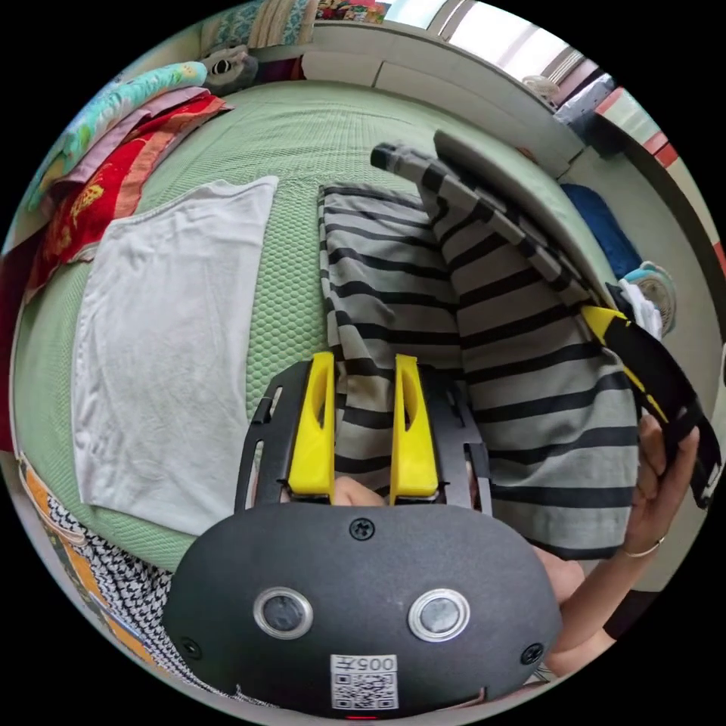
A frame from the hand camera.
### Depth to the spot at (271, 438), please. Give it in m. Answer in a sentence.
From where the picture was taken, the spot at (271, 438) is about 0.076 meters away.

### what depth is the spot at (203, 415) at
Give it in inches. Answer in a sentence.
The z-distance from the camera to the spot at (203, 415) is 6.0 inches.

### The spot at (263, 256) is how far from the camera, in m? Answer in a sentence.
The distance between the lens and the spot at (263, 256) is 0.189 meters.

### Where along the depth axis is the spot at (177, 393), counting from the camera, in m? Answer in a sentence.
The spot at (177, 393) lies at roughly 0.149 meters from the camera.

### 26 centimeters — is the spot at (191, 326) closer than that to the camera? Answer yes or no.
Yes.

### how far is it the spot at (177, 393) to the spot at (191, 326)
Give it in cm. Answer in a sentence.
The distance separating the spot at (177, 393) and the spot at (191, 326) is roughly 6.4 centimeters.

